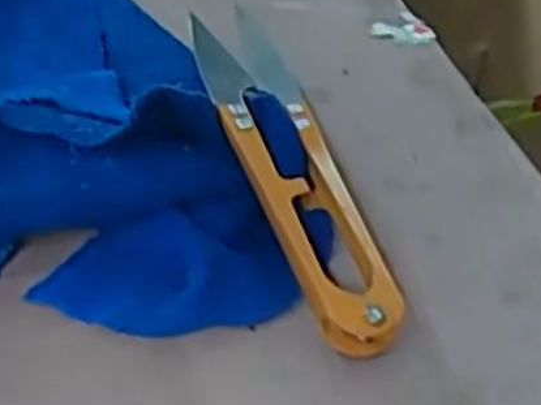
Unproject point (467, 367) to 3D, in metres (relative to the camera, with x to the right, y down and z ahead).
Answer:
(0.041, 0.034, 0.209)

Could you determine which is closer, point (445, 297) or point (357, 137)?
point (445, 297)

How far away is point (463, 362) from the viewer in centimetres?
21.0

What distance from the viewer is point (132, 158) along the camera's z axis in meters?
0.22

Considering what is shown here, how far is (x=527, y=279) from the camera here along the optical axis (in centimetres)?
22.8

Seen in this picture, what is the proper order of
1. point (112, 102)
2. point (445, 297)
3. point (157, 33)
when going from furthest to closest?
point (157, 33), point (112, 102), point (445, 297)

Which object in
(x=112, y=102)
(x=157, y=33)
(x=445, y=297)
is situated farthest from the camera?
(x=157, y=33)

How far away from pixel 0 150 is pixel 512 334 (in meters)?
0.12

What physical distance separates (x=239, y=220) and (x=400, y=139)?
62 millimetres

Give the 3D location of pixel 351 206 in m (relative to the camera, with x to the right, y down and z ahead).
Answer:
(0.019, 0.001, 0.233)

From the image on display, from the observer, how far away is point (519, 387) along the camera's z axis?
0.21m

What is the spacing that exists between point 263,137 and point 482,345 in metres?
0.07

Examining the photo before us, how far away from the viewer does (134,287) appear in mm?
211

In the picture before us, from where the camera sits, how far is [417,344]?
0.695 feet

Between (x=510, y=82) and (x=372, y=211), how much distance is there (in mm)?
1053

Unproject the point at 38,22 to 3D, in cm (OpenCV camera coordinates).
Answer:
(-6.3, -4.9, 27.4)

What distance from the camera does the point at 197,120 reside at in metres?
0.23

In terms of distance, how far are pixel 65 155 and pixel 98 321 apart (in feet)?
0.12

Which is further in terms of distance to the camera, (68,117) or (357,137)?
(357,137)

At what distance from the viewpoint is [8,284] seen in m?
0.22

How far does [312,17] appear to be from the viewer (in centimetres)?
30.5

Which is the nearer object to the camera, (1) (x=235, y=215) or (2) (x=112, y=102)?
(1) (x=235, y=215)
